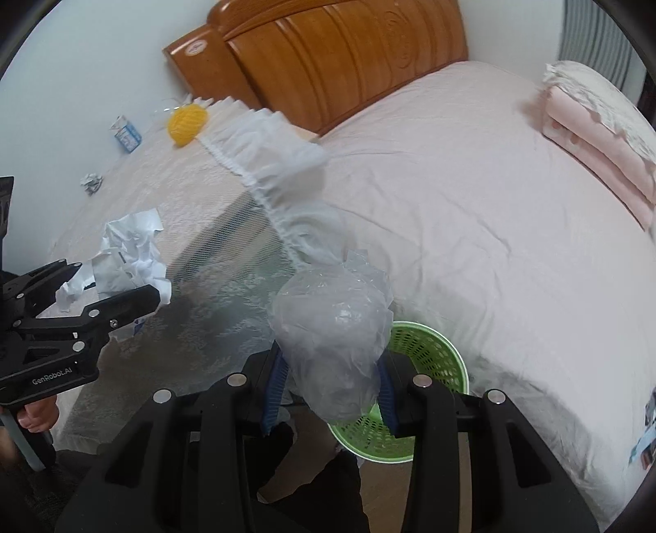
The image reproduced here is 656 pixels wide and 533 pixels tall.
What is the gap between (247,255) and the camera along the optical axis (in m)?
0.29

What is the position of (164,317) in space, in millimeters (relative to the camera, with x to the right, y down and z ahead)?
(-201, 58, 264)

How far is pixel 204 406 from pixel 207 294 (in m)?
0.25

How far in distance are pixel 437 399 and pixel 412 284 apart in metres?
0.46

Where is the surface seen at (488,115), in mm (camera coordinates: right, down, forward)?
(602, -576, 668)

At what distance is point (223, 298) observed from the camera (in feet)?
1.02

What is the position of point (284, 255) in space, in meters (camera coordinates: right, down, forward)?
(-0.053, -0.019, 0.319)

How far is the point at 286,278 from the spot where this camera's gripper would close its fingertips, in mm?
227

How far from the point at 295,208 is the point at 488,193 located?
535 mm

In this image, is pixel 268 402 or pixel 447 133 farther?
pixel 447 133

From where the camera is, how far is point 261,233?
0.28 m

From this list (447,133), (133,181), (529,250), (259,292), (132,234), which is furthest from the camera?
(447,133)

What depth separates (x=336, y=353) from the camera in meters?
0.09

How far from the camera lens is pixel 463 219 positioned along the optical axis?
52.4 cm

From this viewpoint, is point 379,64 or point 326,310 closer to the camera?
point 326,310

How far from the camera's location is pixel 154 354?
281 mm

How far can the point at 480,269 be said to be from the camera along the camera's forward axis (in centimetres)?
47.0

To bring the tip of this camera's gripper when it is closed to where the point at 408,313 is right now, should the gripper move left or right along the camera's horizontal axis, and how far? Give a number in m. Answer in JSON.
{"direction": "right", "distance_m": 0.172}

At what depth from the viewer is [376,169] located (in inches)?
24.89

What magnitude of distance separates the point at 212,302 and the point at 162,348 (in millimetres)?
108

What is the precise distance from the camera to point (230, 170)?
0.888ft

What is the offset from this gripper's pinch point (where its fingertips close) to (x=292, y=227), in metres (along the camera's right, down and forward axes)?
(-0.043, -0.088, 0.171)

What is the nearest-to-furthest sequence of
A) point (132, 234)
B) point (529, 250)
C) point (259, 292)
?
point (132, 234), point (259, 292), point (529, 250)

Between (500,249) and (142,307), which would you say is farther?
(500,249)

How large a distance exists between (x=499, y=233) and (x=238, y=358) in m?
0.63

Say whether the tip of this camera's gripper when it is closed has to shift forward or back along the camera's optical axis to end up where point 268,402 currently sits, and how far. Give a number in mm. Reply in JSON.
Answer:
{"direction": "back", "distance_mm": 56}

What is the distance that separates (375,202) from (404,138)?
0.896 feet
